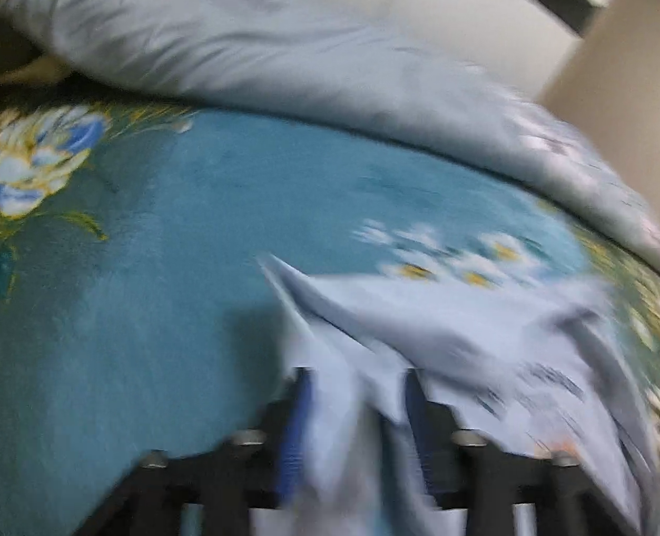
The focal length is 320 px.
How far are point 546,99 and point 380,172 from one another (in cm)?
346.6

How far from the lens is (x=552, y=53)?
1.165 metres

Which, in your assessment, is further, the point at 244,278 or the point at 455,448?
the point at 244,278

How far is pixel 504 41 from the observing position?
118.1 centimetres

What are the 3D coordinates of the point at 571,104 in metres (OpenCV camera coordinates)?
(2.240, -1.626, 2.139)

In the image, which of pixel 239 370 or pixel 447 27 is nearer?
pixel 239 370

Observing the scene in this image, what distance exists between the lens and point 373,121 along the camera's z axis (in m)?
0.363

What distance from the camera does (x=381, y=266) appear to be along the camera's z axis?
9.77 inches

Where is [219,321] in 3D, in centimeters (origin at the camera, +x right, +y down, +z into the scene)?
(-6.5, 3.0, 18.0)

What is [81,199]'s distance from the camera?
20.0cm

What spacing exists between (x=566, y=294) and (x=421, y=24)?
1498 mm

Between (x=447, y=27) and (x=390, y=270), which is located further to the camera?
(x=447, y=27)

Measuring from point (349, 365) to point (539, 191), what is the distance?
1.615 ft

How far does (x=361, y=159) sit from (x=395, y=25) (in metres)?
1.363

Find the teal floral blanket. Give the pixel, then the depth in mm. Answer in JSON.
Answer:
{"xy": [148, 263], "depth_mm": 187}

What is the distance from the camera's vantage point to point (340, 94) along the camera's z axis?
343 mm

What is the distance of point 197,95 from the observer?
1.024 ft

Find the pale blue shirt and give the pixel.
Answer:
[454,336]

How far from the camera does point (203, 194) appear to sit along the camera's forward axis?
9.39 inches
